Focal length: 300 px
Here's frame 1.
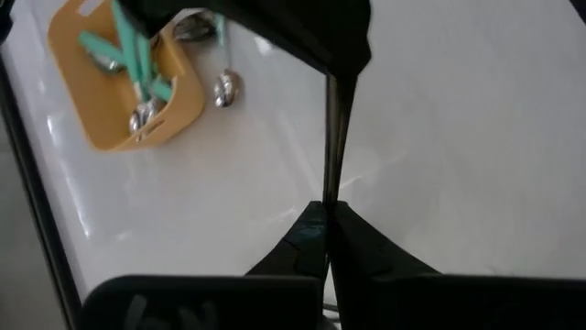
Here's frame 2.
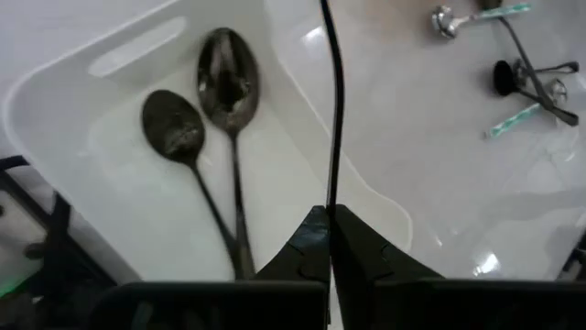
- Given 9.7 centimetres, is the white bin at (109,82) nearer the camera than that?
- No
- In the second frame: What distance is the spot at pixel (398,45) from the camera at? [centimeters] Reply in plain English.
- Somewhere near 30.1 centimetres.
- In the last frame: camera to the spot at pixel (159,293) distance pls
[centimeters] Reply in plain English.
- It's roughly 3.5 centimetres from the lens.
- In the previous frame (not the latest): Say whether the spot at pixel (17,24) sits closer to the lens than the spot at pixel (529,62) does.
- No
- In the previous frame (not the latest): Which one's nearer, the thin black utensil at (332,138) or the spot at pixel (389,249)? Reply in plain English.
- Looks like the spot at pixel (389,249).
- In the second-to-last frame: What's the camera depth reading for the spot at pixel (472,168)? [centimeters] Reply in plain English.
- Around 29.8 centimetres.
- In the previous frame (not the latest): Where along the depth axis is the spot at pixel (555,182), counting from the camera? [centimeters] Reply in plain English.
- Maybe 27.6 centimetres.
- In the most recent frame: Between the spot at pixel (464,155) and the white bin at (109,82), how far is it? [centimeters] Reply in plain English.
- roughly 34.2 centimetres
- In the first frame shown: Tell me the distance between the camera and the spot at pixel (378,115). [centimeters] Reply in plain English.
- The camera is 32.8 centimetres from the spot at pixel (378,115).
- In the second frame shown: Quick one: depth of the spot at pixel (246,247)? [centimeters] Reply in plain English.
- Estimated at 22.8 centimetres.
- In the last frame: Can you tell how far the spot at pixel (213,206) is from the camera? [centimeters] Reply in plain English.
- About 22.3 centimetres from the camera.
